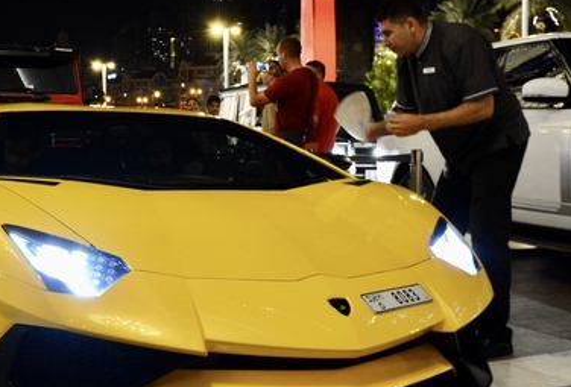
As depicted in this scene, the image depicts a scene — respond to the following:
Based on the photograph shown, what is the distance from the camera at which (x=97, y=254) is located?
3.06 metres

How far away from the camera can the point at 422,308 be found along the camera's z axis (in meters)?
3.28

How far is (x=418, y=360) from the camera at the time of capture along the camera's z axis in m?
3.27

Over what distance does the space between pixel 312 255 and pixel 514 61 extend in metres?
4.33

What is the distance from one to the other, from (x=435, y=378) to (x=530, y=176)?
365cm

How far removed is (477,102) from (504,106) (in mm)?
247

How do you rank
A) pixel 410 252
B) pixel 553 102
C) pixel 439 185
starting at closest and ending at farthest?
1. pixel 410 252
2. pixel 439 185
3. pixel 553 102

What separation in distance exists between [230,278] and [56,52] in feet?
34.9

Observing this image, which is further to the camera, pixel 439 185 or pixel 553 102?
pixel 553 102

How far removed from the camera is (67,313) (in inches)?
112

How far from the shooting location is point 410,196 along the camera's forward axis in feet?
13.8

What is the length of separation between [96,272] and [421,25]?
2402 mm

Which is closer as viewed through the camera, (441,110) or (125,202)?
(125,202)

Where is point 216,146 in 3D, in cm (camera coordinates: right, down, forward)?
(-34, -23, 458)

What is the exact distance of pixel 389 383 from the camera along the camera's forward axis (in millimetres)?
3099

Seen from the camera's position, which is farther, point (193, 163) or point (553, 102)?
point (553, 102)

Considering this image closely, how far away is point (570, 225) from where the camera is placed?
20.9ft

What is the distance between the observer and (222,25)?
35.7 meters

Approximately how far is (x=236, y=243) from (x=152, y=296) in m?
0.49

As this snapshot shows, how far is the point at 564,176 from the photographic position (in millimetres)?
6380

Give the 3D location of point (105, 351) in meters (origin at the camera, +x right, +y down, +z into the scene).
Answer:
(-0.55, 0.49, 2.84)

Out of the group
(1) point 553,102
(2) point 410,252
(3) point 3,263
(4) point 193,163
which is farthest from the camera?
(1) point 553,102

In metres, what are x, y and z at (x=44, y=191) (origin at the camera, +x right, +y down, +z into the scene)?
(-0.92, -0.01, 3.54)
